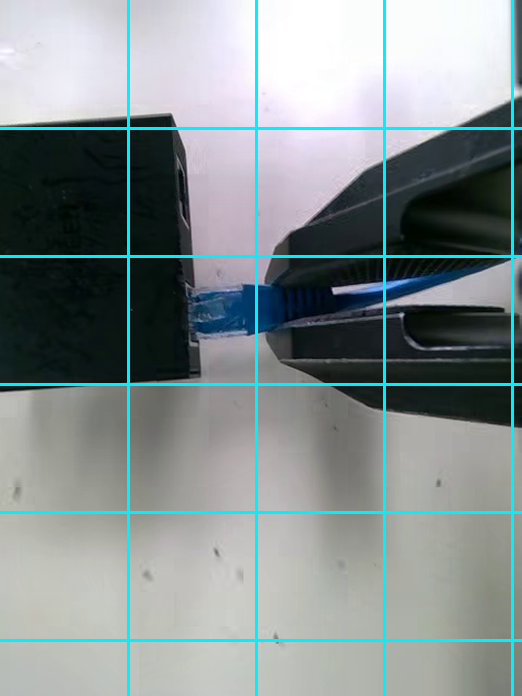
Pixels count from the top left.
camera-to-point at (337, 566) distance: 4.1 inches
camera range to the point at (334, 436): 4.2 inches
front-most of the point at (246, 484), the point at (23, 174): the point at (23, 174)
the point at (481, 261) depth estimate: 2.8 inches
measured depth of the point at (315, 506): 4.1 inches
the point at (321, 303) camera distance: 3.7 inches
